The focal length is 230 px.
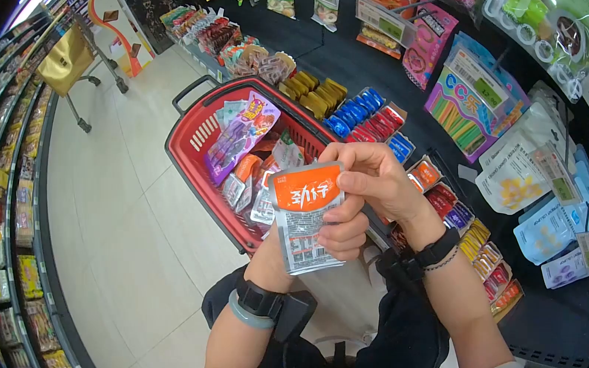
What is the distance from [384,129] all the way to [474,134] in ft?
0.837

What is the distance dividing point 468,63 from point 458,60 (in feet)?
0.046

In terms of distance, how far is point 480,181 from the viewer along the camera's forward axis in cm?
34.0

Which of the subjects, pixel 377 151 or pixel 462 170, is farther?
pixel 462 170

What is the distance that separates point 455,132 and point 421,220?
312 millimetres

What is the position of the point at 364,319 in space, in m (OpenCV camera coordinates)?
(0.244, 0.482, 0.682)

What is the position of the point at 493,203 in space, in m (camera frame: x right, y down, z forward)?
(0.384, 0.031, 0.317)

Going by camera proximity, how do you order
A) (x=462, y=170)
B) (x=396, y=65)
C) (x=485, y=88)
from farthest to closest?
(x=396, y=65) > (x=462, y=170) > (x=485, y=88)

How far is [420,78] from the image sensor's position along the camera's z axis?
1.476 feet

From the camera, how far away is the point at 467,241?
45.4 centimetres

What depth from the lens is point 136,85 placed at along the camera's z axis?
1153 mm

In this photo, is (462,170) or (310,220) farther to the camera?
(462,170)

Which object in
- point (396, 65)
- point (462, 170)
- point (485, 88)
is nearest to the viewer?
point (485, 88)

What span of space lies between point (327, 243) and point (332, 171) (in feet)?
0.247

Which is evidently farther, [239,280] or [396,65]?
[396,65]

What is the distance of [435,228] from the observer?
22.9 centimetres

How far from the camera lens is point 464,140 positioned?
39.3 cm

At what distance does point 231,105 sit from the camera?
2.111ft

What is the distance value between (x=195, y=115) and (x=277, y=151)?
27.1cm

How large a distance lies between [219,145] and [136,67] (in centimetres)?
123.1

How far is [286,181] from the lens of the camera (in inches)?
7.85

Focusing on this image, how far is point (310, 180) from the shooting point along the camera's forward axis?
20.1 cm

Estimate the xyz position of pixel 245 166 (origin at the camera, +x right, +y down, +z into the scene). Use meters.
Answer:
(-0.120, -0.044, 0.556)
